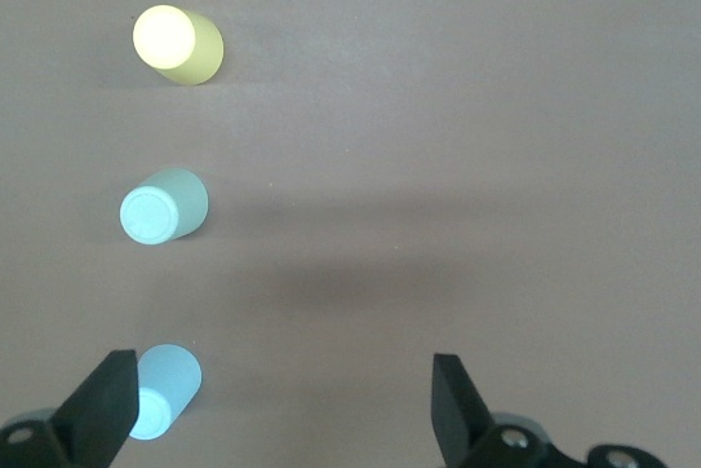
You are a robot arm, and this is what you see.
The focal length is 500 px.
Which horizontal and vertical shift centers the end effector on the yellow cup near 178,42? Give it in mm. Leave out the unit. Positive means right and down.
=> (-117, -152)
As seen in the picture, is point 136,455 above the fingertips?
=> Nope
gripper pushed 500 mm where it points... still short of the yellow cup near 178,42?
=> Nope
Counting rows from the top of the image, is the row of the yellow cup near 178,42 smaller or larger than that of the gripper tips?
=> Smaller
